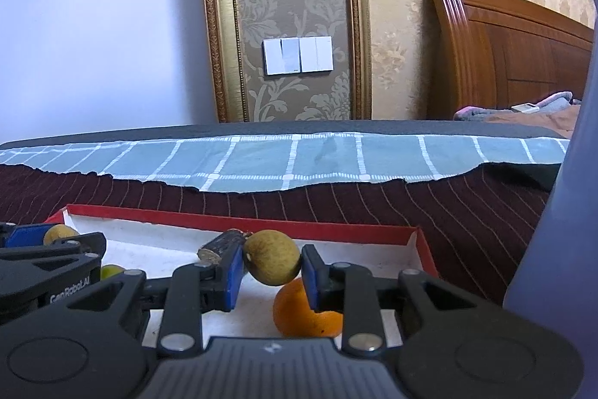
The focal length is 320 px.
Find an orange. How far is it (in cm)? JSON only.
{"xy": [295, 319], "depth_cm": 15.8}
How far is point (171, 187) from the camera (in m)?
0.353
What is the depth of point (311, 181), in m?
0.361
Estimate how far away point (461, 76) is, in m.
0.752
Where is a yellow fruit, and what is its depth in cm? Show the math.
Location: (271, 253)
Opposite edges: (271, 229), (271, 285)
Size in the image = 285 − 229 = 56 px
Physical size ≈ 2.5 cm
Distance from the camera = focal length × physical size ÷ size in the image = 320 × 2.5 ÷ 56 = 14.3 cm
